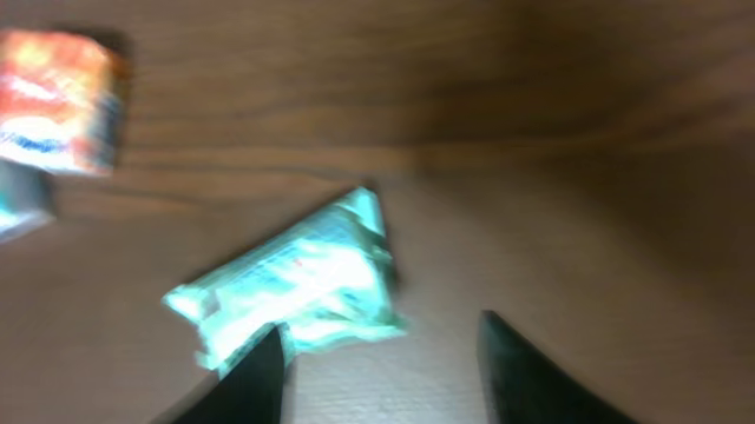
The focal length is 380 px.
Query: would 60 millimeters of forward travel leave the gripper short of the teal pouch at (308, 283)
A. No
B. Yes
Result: B
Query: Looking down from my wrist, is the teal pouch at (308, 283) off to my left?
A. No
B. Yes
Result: B
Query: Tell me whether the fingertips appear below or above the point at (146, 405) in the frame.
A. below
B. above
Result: B
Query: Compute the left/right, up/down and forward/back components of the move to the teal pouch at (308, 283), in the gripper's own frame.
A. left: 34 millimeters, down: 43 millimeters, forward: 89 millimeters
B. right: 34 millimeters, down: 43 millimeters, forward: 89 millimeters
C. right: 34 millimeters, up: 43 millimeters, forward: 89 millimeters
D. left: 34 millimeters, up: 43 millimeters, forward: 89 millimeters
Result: A
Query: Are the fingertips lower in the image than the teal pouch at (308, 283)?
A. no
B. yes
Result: B
